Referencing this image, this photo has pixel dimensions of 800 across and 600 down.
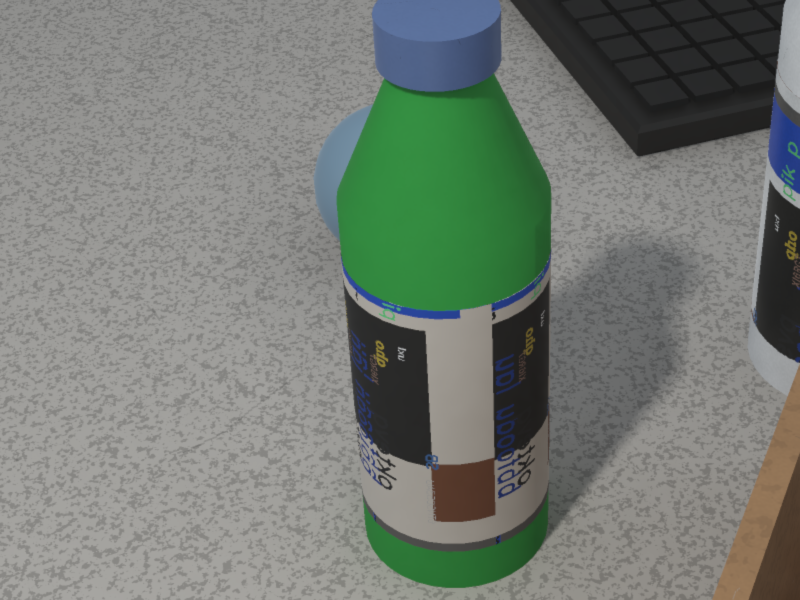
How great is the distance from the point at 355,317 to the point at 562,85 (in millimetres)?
285

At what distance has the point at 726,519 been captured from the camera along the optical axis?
47.3 centimetres

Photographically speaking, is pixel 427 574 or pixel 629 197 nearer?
pixel 427 574

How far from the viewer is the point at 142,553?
0.474 metres

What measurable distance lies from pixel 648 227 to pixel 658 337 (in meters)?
0.063

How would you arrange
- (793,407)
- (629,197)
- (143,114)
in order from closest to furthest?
(793,407) → (629,197) → (143,114)

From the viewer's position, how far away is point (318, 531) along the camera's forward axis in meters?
0.477

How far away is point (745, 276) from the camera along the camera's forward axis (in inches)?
22.19

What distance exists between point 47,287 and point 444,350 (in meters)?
0.224

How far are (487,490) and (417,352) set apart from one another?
0.052 meters

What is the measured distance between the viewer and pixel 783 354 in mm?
506

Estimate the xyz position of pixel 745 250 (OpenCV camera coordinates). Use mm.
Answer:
(123, -18, 576)

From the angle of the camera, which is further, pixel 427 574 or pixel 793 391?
pixel 427 574

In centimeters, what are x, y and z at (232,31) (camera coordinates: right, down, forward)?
(-7.5, -12.0, 72.3)

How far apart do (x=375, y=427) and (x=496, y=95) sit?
0.329ft

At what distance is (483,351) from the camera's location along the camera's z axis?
1.329 feet

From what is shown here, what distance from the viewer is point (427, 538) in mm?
446

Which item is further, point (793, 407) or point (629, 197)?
point (629, 197)

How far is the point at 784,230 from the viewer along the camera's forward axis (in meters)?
0.483

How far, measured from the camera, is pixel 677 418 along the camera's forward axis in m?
0.508

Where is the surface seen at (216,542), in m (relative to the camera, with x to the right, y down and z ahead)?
(-0.054, 0.072, 0.476)

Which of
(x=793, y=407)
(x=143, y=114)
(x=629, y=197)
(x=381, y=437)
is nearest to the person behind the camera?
(x=793, y=407)

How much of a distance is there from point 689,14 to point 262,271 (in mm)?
227
